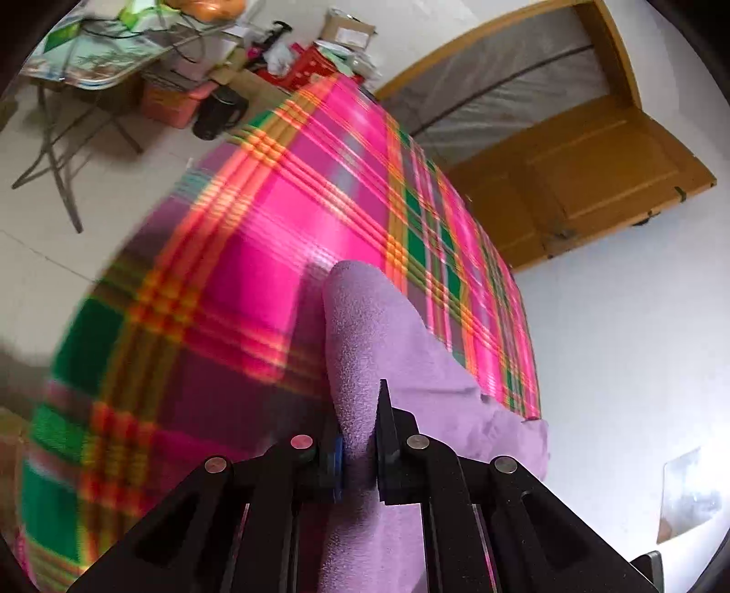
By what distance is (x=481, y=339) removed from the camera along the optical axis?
1.132 ft

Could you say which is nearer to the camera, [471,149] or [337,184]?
[337,184]

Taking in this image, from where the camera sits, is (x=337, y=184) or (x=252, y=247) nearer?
(x=252, y=247)

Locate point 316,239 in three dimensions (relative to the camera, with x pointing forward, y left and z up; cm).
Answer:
(17.7, 3.1, 4.9)

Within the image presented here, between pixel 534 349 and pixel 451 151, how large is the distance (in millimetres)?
1400

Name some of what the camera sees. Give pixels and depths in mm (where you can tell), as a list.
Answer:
- wooden door (593, 182)
- folding table (91, 68)
- purple fleece (365, 346): 123 mm

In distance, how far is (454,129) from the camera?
1.490m

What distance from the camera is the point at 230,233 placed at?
0.131 metres

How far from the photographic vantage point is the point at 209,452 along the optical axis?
0.092 meters

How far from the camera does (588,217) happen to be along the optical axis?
884 millimetres

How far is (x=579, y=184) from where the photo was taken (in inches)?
37.70

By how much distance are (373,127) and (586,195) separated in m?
1.209

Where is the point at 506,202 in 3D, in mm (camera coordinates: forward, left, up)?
(1278, -759, 593)

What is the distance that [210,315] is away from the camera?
0.112 m

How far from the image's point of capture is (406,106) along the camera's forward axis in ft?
4.474

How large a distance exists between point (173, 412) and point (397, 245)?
0.730 feet

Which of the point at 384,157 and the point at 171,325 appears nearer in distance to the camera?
the point at 171,325

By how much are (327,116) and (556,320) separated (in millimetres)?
1307
